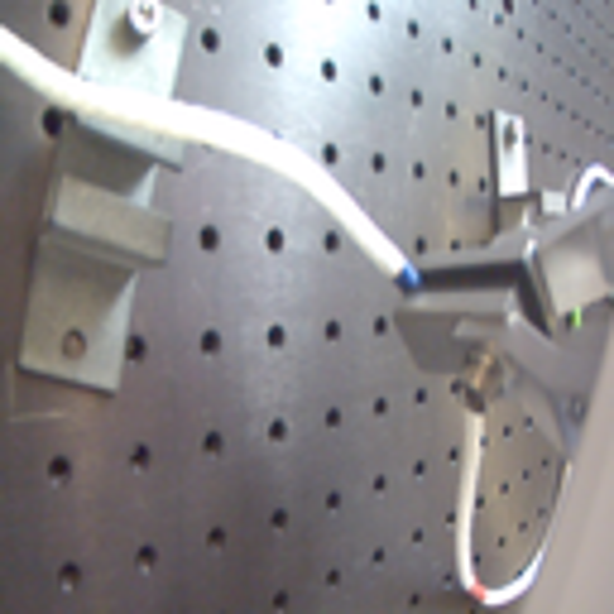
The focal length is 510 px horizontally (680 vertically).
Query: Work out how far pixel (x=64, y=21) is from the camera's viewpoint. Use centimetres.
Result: Estimated at 13.0 cm.
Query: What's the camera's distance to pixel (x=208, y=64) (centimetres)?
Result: Estimated at 15.5 cm.
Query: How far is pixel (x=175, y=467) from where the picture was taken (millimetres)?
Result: About 151 mm from the camera.
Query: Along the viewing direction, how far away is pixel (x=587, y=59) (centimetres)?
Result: 34.1 cm or so.
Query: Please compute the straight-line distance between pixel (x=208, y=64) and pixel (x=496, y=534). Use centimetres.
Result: Close to 23.4 cm.
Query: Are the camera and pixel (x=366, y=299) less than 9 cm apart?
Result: nope
